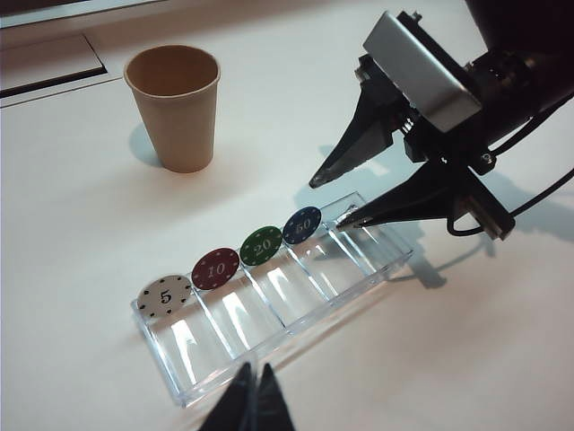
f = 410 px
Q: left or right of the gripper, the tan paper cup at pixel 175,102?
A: To center on the tan paper cup at pixel 175,102, the arm must translate left.
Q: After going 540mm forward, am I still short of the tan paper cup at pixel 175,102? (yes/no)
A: no
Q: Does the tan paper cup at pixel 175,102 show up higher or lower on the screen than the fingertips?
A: In the image, the tan paper cup at pixel 175,102 appears higher than the fingertips.
